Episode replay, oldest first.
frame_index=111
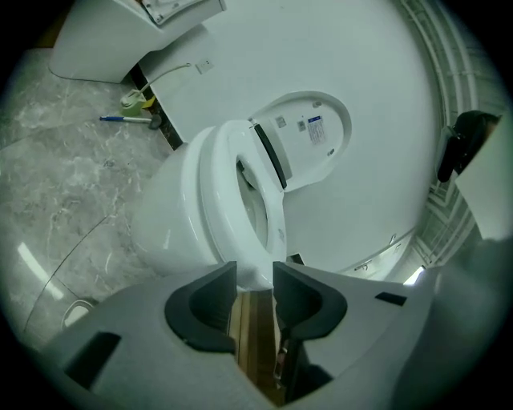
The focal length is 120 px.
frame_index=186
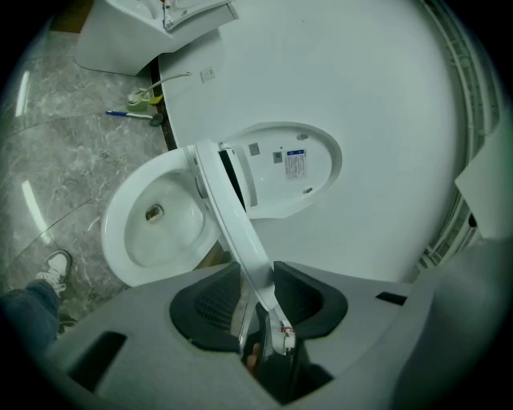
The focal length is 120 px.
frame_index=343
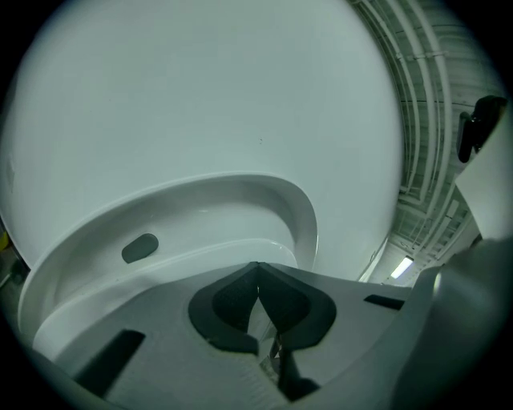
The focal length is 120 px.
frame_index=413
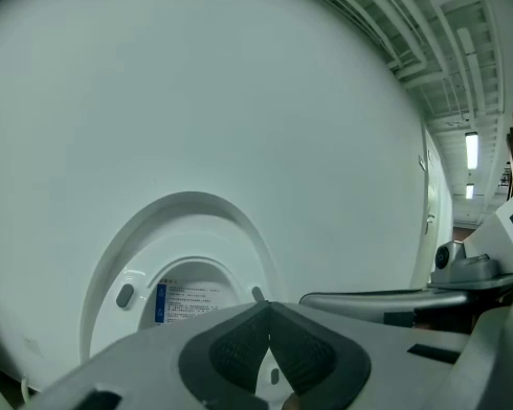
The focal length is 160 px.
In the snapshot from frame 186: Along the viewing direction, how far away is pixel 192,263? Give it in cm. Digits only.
32.7

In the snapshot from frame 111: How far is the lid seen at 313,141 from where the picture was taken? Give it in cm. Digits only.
53.7

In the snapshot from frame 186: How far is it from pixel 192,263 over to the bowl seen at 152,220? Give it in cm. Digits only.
30.6

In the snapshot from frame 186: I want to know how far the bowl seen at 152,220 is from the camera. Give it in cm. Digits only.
43.8

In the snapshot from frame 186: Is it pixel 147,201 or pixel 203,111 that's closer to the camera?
pixel 147,201

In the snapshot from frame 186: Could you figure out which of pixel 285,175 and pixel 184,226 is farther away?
pixel 285,175

